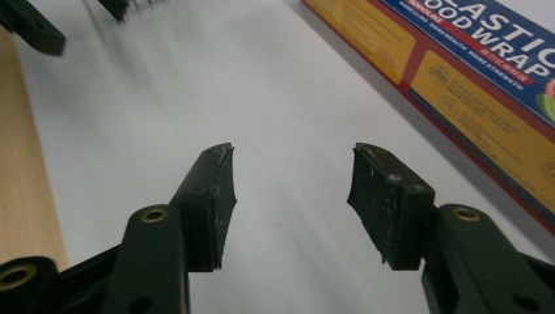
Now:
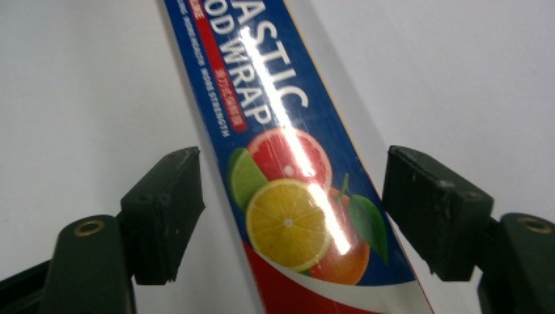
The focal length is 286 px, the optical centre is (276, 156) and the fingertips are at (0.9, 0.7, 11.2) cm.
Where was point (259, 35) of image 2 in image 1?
[496, 23]
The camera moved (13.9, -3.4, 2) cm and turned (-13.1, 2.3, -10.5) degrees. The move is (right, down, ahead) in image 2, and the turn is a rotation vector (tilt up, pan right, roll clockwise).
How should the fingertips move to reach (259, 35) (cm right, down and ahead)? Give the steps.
Same point in image 1: (496, 23)
Lens distortion: small
Without the rotation = (496, 23) rotated by (13.1, -2.3, 10.5) degrees = (533, -12)
Parallax in x = 533 - 259 = 274 px
Pixels from centre = 533 - 276 = 257 px
Depth = (focal length * move right - pixels from centre * move ahead) / parallax = (286 * 13.9 - 257 * 2) / 274 = (3975.4 - 514) / 274 = 3461.4 / 274 = 12.6 cm
Right of the camera = (x - centre x) * depth / focal length = (259 - 276) * 12.6 / 286 = -0.7 cm
Down from the camera = (y - centre y) * depth / focal length = (35 - 156) * 12.6 / 286 = -5.3 cm
From the fingertips = (right, down, depth) - fingertips = (-0.7, -5.3, 12.6) - (0.9, 0.7, 11.2) = (-1.6, -6.0, 1.4) cm
If I closed now, would that point be between the fingertips? no
